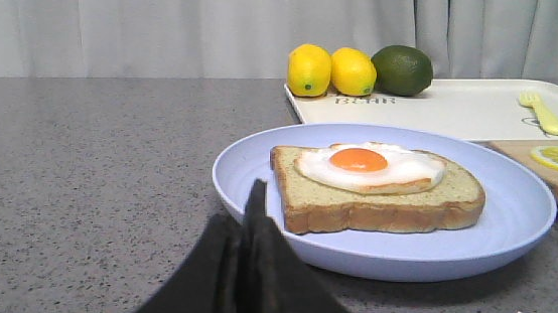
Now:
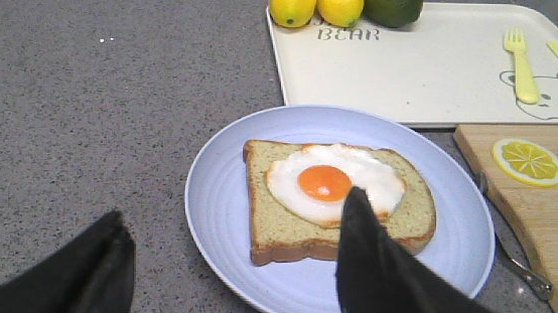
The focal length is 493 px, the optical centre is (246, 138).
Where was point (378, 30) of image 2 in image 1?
[393, 98]
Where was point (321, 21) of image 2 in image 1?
[338, 94]
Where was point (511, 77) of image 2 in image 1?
[534, 121]
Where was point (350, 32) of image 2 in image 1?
[366, 100]
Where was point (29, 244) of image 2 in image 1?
[46, 228]
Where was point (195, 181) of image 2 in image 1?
[222, 173]
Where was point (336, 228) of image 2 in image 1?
[376, 194]
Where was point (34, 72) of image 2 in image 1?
[64, 126]
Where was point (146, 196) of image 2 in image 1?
[171, 196]
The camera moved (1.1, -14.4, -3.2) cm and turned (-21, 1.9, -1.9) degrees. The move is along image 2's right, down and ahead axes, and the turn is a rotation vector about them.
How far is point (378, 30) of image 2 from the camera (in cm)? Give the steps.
In image 1: (393, 98)
Lens distortion: small
Without the rotation = (393, 98) rotated by (21, -1.9, 1.9) degrees = (394, -92)
Shift in y = -92 − 30 = -122 px
Pixels from centre = -92 − 138 = -230 px
Depth = (focal length × move down − pixels from centre × move ahead) ÷ shift = (493 × (-14.4) − (-230) × (-3.2)) ÷ (-122) = (-7099.2 − 736) ÷ (-122) = -7835.2 ÷ (-122) = 64.2 cm
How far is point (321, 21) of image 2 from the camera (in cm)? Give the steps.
In image 1: (338, 94)
Lens distortion: small
Without the rotation = (338, 94) rotated by (21, -1.9, 1.9) degrees = (335, -99)
Shift in y = -99 − 21 = -120 px
Pixels from centre = -99 − 138 = -237 px
Depth = (focal length × move down − pixels from centre × move ahead) ÷ shift = (493 × (-14.4) − (-237) × (-3.2)) ÷ (-120) = (-7099.2 − 758.4) ÷ (-120) = -7857.6 ÷ (-120) = 65.5 cm
